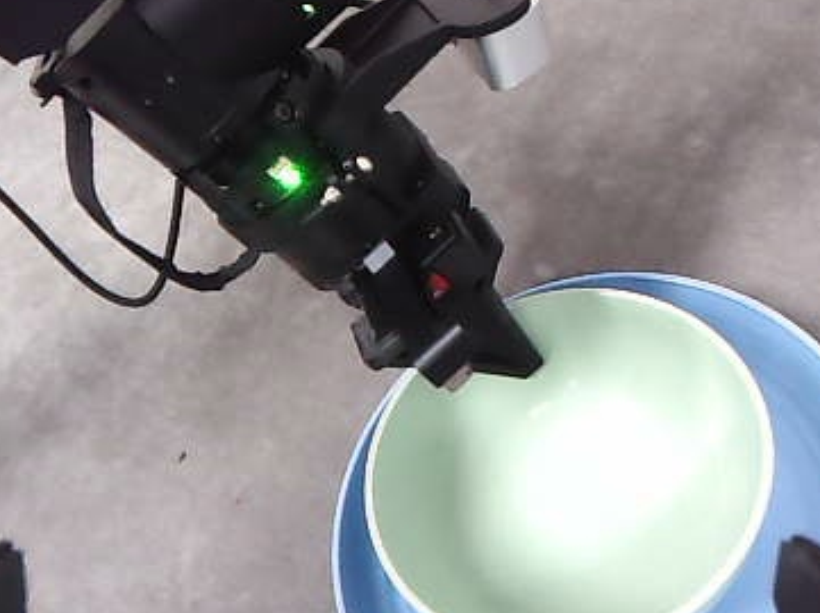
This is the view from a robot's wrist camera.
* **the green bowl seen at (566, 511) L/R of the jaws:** right
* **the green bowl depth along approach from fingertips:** 22.0 centimeters
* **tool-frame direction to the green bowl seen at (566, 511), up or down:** down
